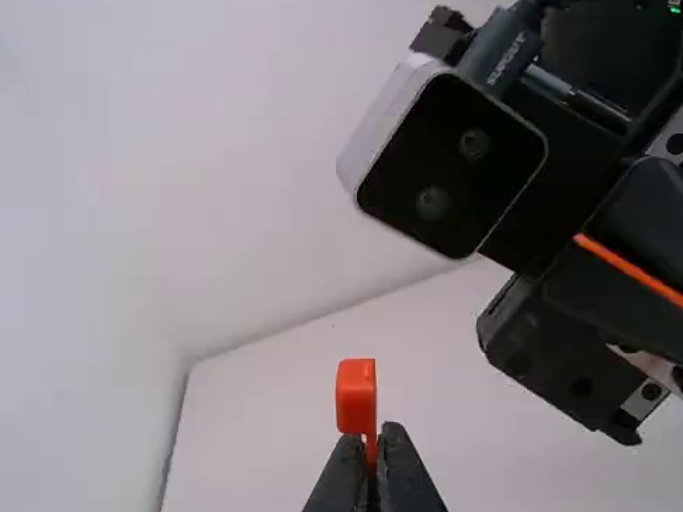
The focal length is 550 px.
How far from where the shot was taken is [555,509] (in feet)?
1.67

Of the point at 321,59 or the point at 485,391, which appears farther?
the point at 321,59

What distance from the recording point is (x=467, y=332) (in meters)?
0.81

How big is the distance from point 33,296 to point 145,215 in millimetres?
278

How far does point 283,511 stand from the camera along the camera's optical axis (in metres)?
0.62

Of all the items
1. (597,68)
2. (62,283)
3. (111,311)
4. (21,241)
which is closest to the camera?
(597,68)

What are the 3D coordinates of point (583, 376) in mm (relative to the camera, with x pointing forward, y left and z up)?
(160, -72, -36)

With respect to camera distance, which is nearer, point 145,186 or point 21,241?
point 21,241

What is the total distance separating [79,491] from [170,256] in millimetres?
419

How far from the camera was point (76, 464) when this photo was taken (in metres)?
0.60

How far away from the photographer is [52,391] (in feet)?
2.00

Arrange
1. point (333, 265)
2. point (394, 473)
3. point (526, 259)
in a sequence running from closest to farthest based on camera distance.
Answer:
point (394, 473), point (526, 259), point (333, 265)

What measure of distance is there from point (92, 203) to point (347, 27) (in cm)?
47.9

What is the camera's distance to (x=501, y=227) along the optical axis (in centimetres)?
16.8

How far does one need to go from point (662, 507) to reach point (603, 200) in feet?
1.54

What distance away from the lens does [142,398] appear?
0.80 meters

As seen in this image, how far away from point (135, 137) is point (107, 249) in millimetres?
180

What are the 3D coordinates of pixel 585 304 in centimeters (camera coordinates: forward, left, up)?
(13.1, -6.0, -1.2)

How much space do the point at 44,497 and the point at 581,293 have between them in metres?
0.57

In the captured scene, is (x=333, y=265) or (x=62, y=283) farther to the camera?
(x=333, y=265)

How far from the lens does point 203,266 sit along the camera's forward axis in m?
0.94

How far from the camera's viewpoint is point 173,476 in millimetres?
739

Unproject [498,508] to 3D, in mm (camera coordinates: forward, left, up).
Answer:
(532, -155, -250)
